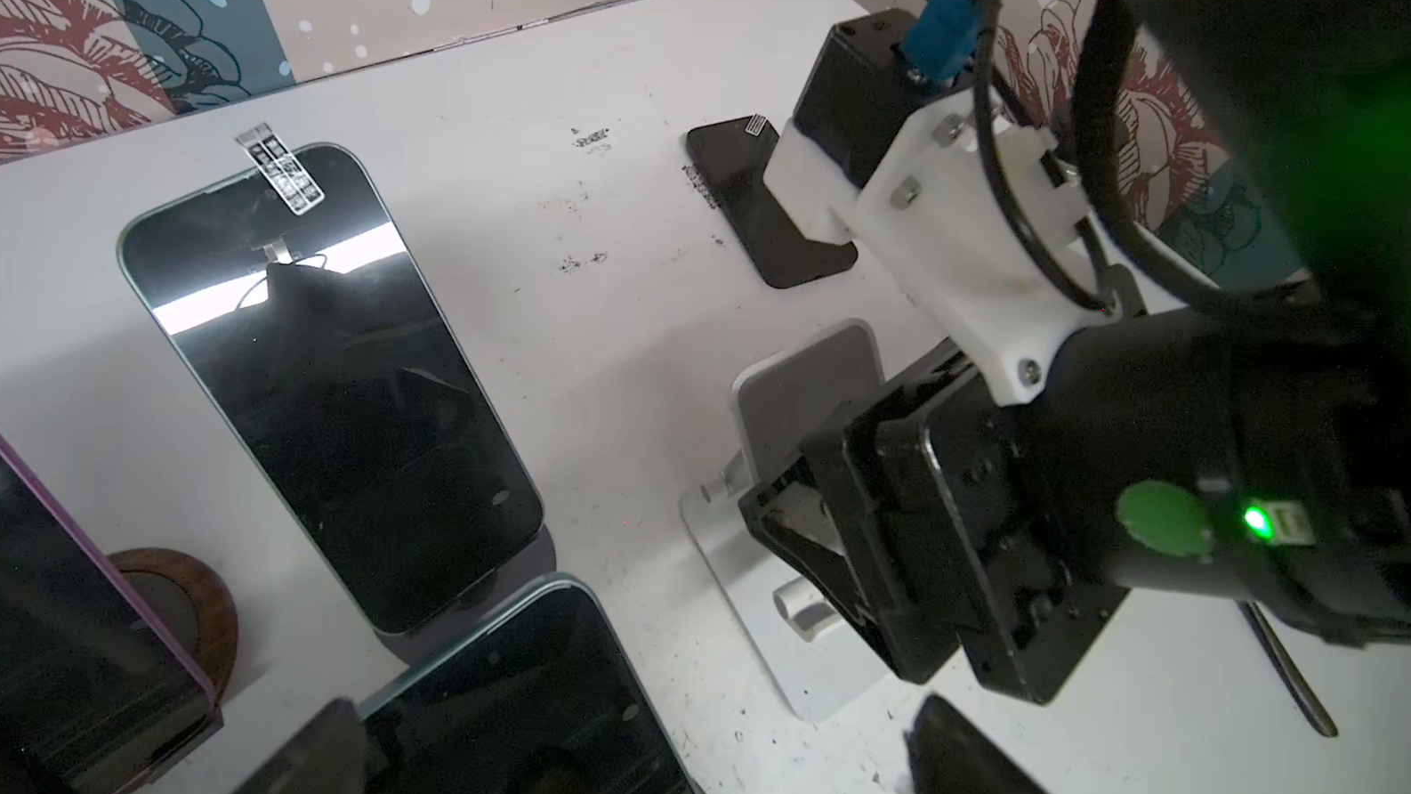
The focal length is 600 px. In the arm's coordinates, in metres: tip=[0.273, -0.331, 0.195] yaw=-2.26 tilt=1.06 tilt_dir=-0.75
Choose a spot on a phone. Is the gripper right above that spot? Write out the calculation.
Phone: pixel (539, 764)
Where the gripper would land: (602, 755)
Error right in the image: about -0.015 m
Error up in the image: about -0.002 m
Image right, in the arm's axes = (cos(yaw), sin(yaw)) = (cos(-2.26), sin(-2.26)) = (-0.636, -0.772)
Image up, in the arm's axes = (-sin(yaw), cos(yaw)) = (0.772, -0.636)
Move = error right * image right + error up * image up = -0.015 * (-0.636, -0.772) + (-0.002) * (0.772, -0.636) = (0.008, 0.013) m
Target = tip + move = (0.273, -0.331) + (0.008, 0.013) = (0.281, -0.318) m
Distance to move = sqrt(0.008^2 + 0.013^2) = 0.015 m
Lined up (within 0.02 m)? 0.015 < 0.02, so yes
